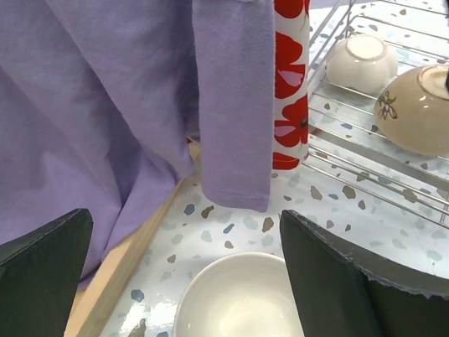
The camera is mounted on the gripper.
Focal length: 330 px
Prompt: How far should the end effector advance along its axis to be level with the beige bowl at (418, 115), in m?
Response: 0.20 m

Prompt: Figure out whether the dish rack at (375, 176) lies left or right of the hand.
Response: right

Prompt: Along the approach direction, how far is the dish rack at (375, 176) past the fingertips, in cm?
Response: 18 cm

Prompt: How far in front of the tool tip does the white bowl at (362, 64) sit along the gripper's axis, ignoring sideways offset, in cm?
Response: 31 cm

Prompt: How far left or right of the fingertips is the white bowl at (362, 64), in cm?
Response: right 23 cm

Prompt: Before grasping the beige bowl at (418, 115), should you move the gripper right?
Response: yep

